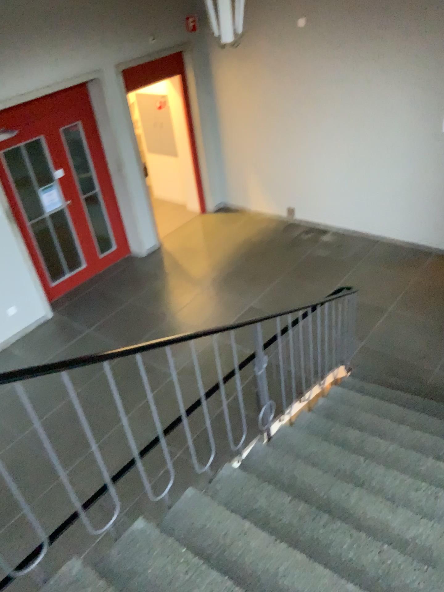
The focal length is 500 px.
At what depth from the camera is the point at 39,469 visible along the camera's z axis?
3.88 m

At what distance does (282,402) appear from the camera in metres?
4.02

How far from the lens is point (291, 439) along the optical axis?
309 centimetres

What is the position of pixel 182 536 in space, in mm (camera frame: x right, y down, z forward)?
(-168, 1082, 2174)

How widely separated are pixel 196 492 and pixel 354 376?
94.6 inches

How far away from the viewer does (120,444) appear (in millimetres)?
4180

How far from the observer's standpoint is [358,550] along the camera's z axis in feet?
7.10

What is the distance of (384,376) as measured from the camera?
4.43 metres

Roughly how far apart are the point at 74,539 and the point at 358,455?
5.75ft

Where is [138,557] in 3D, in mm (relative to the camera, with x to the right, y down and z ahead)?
(-318, 1036, 1919)

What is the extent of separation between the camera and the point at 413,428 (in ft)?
11.4

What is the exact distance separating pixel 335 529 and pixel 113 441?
93.6 inches

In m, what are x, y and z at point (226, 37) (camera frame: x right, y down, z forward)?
(0.05, -2.13, 4.18)

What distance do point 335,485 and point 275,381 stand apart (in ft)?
5.54

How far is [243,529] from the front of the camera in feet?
6.97

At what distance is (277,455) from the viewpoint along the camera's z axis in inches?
114
